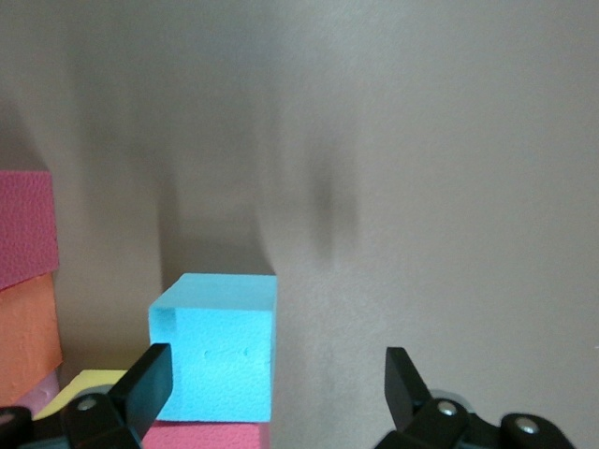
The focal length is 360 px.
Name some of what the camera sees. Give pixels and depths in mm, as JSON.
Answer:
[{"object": "light blue block", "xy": [216, 348], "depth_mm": 166}]

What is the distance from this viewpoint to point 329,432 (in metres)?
0.247

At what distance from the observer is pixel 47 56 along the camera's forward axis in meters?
0.207

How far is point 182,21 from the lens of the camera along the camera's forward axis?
208mm

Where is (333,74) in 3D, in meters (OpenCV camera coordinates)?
(0.019, -0.092, 0.215)

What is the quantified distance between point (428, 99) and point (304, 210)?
10.1 cm

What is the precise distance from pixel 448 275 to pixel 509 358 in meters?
0.075

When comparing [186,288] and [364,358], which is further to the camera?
[364,358]

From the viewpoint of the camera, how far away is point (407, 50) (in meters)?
0.215

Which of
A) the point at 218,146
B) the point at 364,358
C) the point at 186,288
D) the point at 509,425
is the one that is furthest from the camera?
the point at 364,358

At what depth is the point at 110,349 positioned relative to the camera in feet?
0.766

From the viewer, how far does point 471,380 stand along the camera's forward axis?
0.807ft

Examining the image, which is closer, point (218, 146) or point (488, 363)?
point (218, 146)

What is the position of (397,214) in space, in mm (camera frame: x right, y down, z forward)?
(60, -9, 228)

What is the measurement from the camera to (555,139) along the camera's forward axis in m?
0.226

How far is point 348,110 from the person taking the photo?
0.218m

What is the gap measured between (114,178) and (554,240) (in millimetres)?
281

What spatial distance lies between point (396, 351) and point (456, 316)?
0.379 feet
